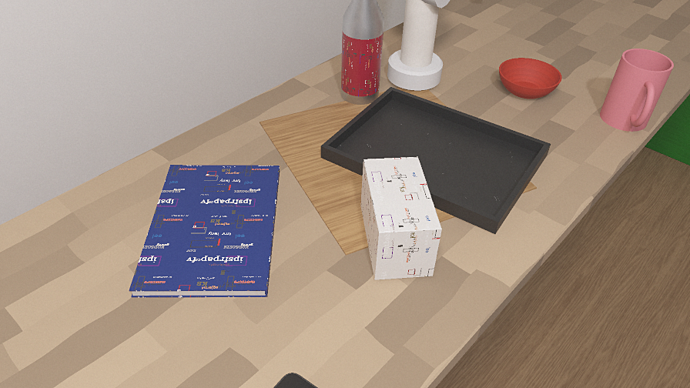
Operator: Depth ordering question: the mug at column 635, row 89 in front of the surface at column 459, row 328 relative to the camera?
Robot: Nope
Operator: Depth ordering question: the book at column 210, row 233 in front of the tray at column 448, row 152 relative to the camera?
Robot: Yep
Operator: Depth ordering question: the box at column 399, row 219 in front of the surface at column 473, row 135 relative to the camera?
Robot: Yep
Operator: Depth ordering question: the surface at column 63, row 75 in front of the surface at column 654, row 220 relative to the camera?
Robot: Yep
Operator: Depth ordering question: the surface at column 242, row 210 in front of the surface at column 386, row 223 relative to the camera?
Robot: Nope
